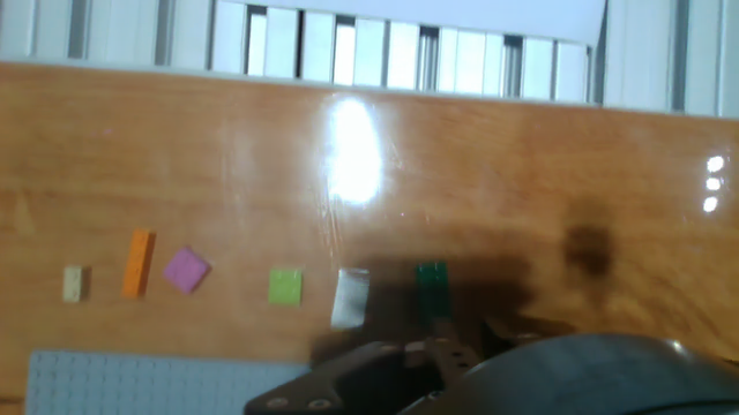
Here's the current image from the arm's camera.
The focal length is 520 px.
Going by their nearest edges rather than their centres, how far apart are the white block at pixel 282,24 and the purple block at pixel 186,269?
3.8 in
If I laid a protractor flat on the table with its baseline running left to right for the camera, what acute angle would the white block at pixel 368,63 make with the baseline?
87 degrees
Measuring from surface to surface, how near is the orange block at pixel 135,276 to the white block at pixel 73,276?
0.8 in
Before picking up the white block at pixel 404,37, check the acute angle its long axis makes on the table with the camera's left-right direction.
85 degrees
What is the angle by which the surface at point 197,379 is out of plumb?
90 degrees
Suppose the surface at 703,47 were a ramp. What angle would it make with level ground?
2 degrees
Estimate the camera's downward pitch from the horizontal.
87 degrees
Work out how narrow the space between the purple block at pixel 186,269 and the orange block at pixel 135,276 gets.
0.4 in
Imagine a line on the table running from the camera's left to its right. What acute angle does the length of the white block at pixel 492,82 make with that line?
90 degrees
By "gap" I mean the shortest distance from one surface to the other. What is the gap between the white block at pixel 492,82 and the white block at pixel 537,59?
0.4 in
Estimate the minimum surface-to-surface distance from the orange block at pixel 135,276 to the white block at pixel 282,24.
3.9 in
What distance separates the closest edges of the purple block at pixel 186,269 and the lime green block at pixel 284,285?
1.2 in
